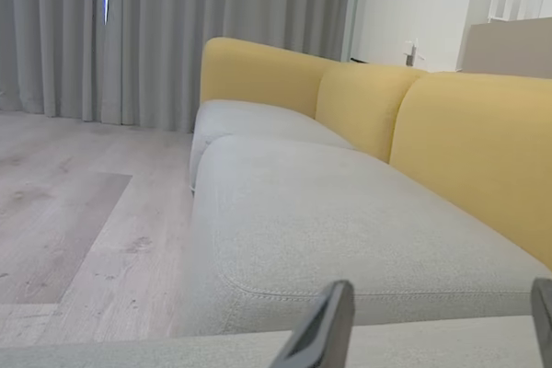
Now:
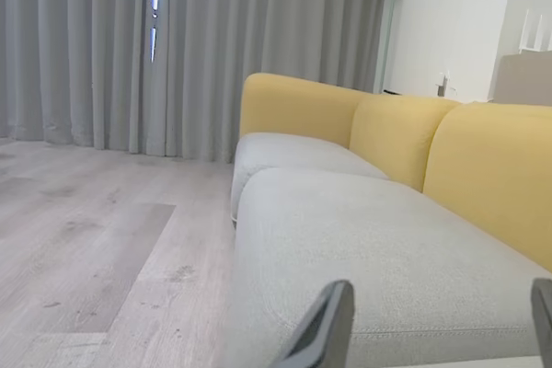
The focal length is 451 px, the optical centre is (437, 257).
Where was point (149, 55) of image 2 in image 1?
[101, 17]
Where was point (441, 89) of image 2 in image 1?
[409, 58]
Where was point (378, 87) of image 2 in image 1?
[345, 54]
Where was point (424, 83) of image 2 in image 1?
[392, 51]
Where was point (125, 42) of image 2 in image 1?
[75, 2]
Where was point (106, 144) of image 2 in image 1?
[57, 112]
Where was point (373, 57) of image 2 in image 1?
[341, 22]
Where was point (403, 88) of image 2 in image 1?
[370, 56]
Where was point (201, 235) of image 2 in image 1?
[159, 206]
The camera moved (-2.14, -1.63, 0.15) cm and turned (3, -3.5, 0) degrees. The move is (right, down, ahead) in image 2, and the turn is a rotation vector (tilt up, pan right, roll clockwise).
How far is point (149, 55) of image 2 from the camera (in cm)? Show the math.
In image 1: (101, 17)
Lens distortion: too large to triangulate
Depth by eye ≈ 289.1 cm
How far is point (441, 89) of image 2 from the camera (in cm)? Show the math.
In image 1: (409, 58)
Lens distortion: small
With the camera's turn undone = (409, 58) rotated by (-3, 3.5, 0) degrees = (437, 86)
Disparity in x = 437 − 441 = -4 px, too small to triangulate
Depth by eye ≈ 228.6 cm
